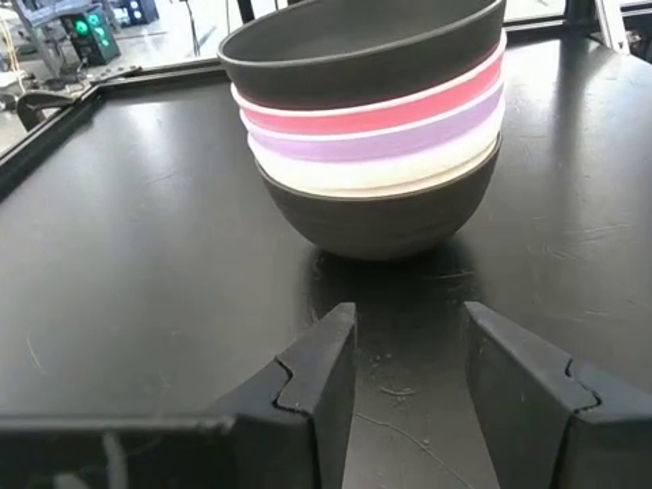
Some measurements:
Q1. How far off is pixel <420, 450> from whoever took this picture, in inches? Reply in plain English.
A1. Pixel <420, 450> has a depth from the camera of 7.6 inches.

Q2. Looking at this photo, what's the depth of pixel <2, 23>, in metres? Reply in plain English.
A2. Seen from the camera, pixel <2, 23> lies at a depth of 3.935 metres.

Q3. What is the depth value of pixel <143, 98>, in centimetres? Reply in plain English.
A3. Pixel <143, 98> is at a depth of 66.1 centimetres.

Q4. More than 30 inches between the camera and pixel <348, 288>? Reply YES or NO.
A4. NO

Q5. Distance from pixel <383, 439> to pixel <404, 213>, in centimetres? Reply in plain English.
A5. The segment joining pixel <404, 213> and pixel <383, 439> has a length of 11.0 centimetres.

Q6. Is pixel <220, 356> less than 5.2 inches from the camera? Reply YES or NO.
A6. NO

